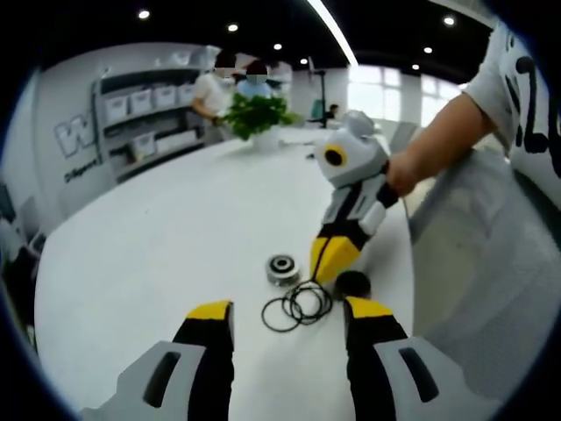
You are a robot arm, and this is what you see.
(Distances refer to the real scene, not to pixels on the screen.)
How distant is the point at (340, 204) from the point at (181, 238)? Roughly is fine.
The Euclidean distance from the point at (181, 238) to the point at (340, 204) measures 0.28 m.
Figure out whether the point at (205, 292) or the point at (243, 60) is nearer the camera.
Of the point at (243, 60) and the point at (205, 292), the camera is closer to the point at (205, 292).
Along the viewing direction, how far away is the point at (421, 116)? Roughly is fine.
The depth of the point at (421, 116) is 3.02 m.
distance from camera to the point at (323, 75)? Roughly is fine.
From the viewpoint of this photo, the point at (323, 75) is 1.68 m away.
